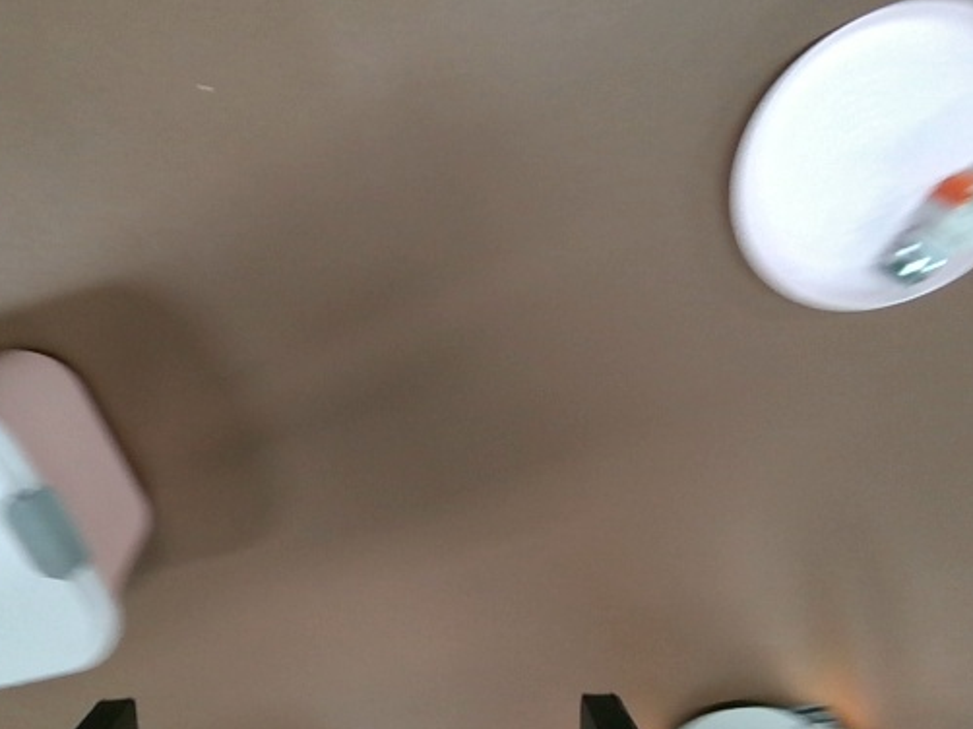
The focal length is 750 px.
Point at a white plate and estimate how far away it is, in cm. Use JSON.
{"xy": [911, 94], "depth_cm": 45.9}
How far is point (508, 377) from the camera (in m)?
0.57
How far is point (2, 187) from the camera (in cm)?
53.8
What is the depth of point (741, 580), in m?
0.65
